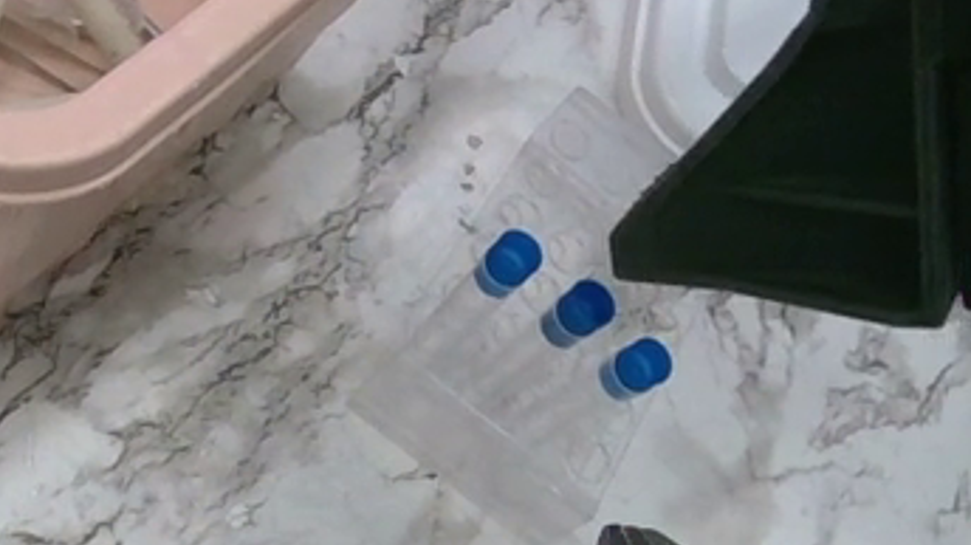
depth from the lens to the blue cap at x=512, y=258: 0.307m
